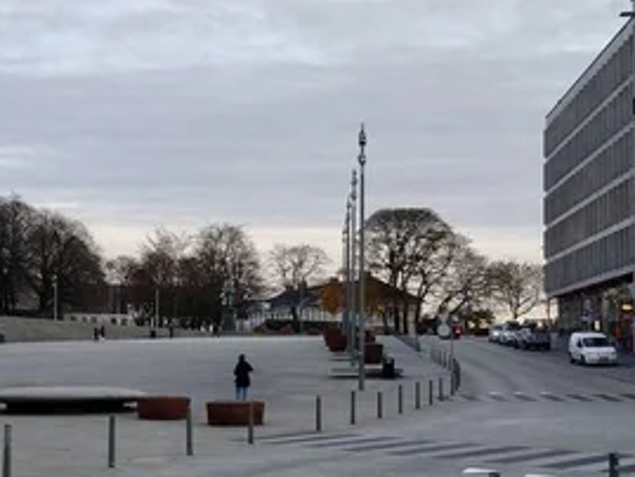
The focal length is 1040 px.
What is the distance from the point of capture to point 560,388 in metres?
43.2

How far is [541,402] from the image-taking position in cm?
3588

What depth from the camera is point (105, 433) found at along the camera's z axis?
2369cm

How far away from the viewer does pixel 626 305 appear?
76.8m

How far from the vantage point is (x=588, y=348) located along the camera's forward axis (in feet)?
190

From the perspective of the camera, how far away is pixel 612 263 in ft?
264

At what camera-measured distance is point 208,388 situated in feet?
145

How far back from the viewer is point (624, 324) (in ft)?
255

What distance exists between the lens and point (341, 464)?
17.7 m
